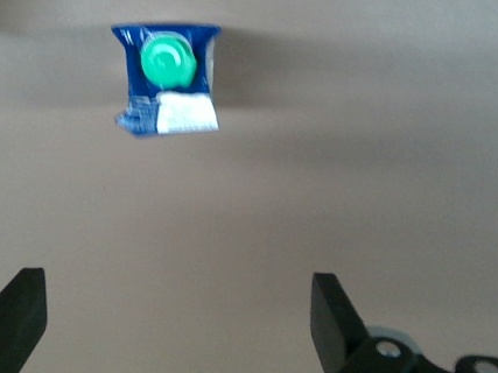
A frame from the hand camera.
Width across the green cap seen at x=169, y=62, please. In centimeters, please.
The green cap seen at x=169, y=62: about 3.4 cm.
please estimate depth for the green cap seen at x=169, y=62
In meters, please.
Maybe 0.281 m.
